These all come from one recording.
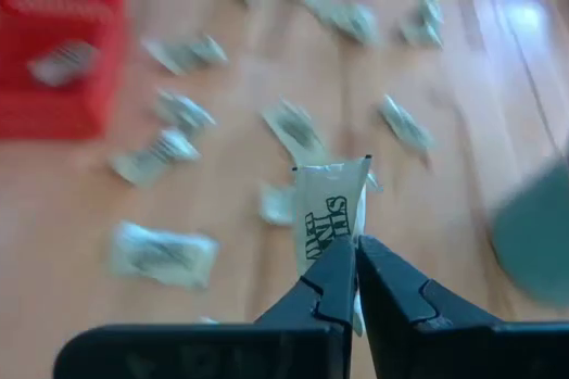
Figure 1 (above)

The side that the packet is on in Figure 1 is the left.
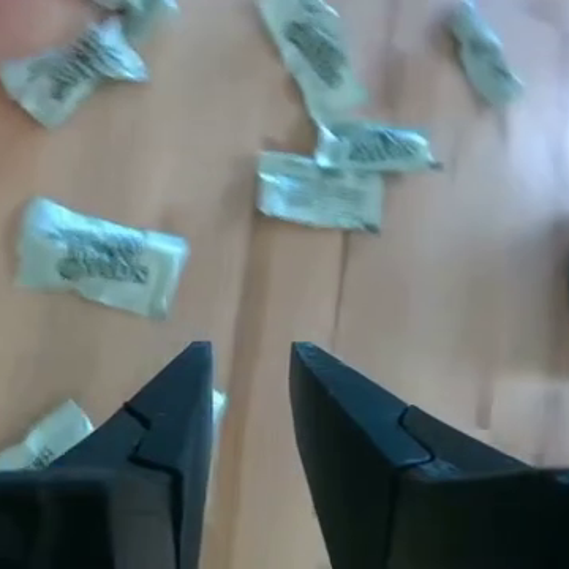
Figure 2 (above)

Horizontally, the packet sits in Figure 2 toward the left.
